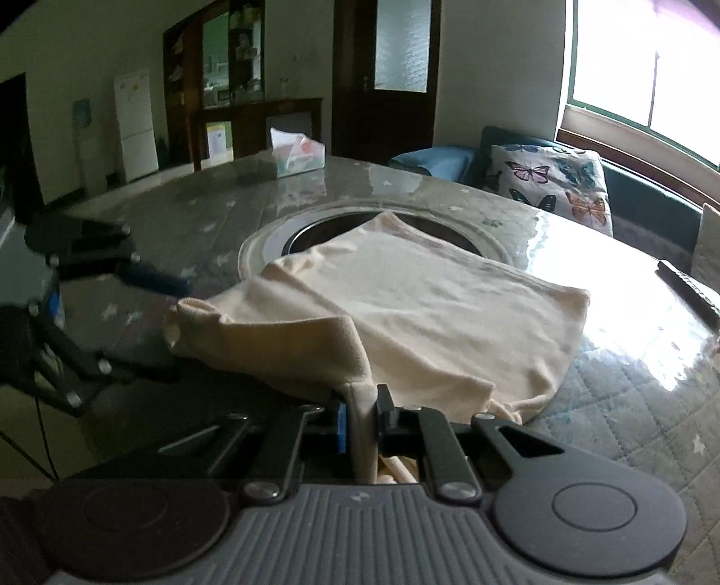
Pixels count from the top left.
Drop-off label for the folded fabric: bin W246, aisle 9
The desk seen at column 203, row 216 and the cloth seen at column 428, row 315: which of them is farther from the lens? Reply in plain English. The desk lies farther out.
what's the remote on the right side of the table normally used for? It's used to control a device such as a TV from a distance.
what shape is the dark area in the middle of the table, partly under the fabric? It's round.
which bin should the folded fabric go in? Bin W246
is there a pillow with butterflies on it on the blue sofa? Yes, there's a white pillow with butterflies on the sofa.
